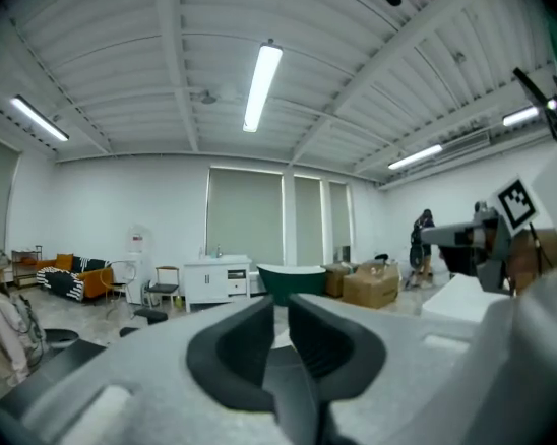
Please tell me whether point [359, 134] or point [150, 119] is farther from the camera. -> Point [359, 134] is the more distant one.
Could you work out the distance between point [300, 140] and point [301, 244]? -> Straight line: 6.7 feet.
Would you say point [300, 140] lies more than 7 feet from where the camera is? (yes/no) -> Yes.
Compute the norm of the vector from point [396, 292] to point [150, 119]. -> Roughly 15.3 feet in a straight line.
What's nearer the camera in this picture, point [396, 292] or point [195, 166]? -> Point [396, 292] is closest.
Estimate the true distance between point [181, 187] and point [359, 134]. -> Roughly 10.8 feet.
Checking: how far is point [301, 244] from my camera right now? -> Close to 10.3 feet.
